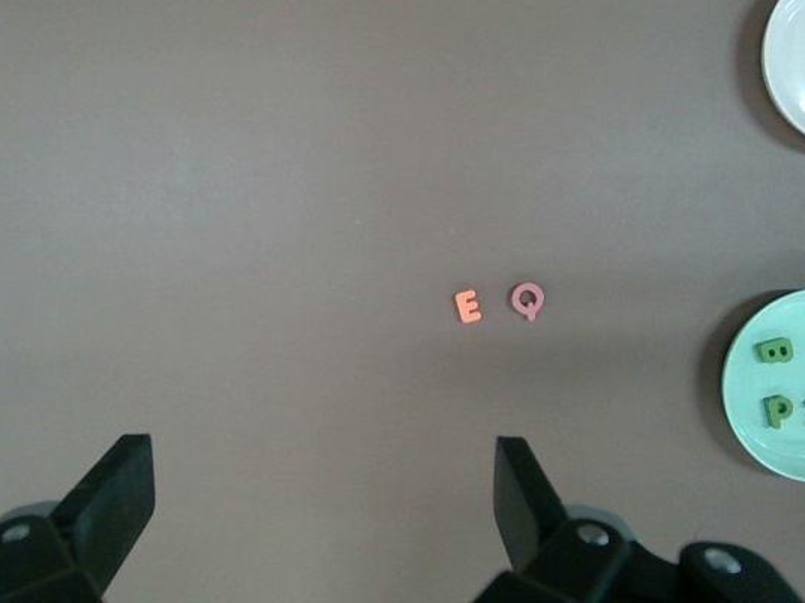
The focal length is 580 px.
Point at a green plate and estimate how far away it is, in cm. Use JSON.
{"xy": [780, 362], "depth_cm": 60.4}
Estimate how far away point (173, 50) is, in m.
0.61
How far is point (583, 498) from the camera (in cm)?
61.9
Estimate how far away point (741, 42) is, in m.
0.60
